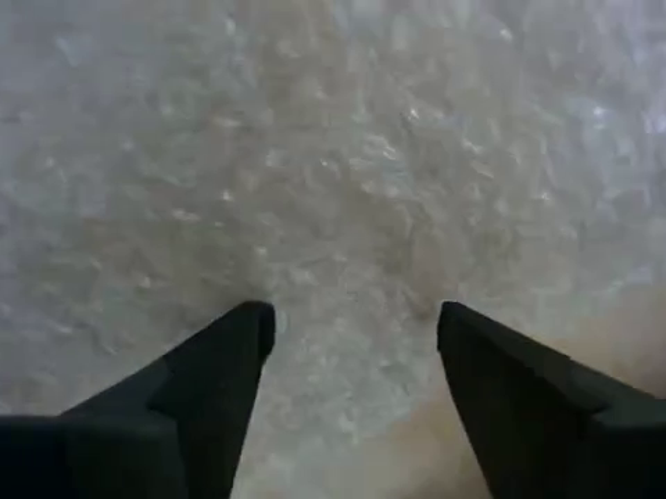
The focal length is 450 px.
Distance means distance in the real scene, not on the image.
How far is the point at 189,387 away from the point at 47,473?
1.19 inches

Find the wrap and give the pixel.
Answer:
(336, 165)

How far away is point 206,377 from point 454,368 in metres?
0.054

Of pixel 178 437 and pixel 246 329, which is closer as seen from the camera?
pixel 178 437

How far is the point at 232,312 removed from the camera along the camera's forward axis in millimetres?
95

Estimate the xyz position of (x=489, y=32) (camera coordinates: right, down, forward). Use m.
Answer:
(0.033, -0.046, 0.096)

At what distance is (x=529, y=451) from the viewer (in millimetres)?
71

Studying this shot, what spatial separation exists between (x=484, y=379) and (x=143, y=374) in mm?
60

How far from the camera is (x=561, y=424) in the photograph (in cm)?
6.3

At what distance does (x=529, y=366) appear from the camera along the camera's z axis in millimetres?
72

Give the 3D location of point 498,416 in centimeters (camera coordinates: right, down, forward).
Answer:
(2.9, 2.9, 8.0)

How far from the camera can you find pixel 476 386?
0.286 ft

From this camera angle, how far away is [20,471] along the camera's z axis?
1.33 inches

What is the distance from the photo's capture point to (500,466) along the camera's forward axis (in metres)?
0.080

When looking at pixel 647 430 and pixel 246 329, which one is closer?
pixel 647 430

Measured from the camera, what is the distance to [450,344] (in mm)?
100

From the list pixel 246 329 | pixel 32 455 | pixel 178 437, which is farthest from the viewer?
pixel 246 329
